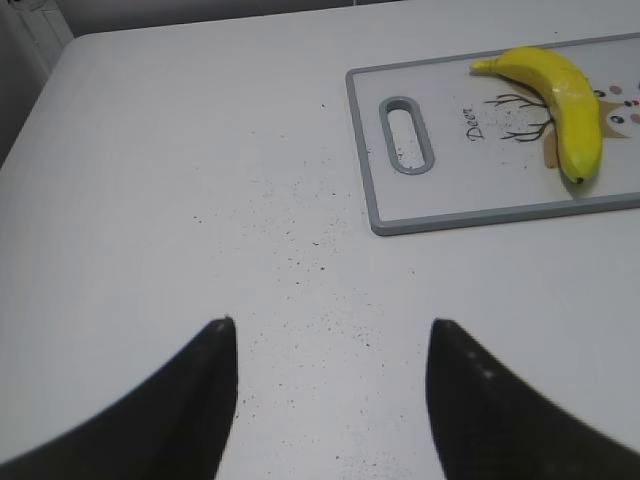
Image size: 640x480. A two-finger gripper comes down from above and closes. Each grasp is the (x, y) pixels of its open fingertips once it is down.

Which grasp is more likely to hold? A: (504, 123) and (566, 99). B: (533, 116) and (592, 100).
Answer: B

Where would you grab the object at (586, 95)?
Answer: [[522, 112], [612, 114]]

